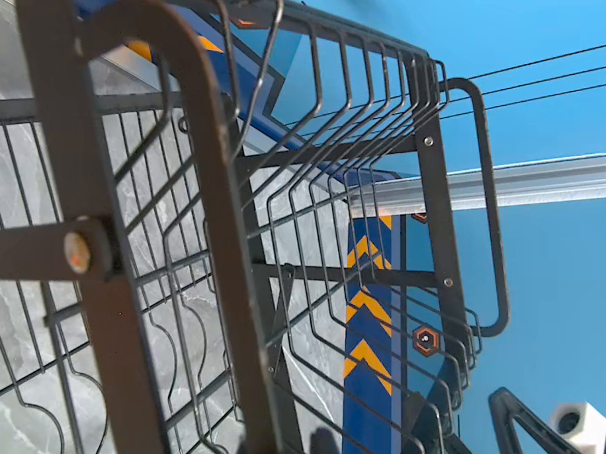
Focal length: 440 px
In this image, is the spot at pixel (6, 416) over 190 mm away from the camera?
Yes

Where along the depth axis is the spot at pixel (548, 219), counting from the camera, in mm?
647 mm or so.

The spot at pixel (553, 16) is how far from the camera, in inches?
Somewhere near 13.9 in.

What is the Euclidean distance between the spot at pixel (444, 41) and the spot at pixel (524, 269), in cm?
Straight line: 38.8 cm.

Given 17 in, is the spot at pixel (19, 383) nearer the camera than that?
Yes

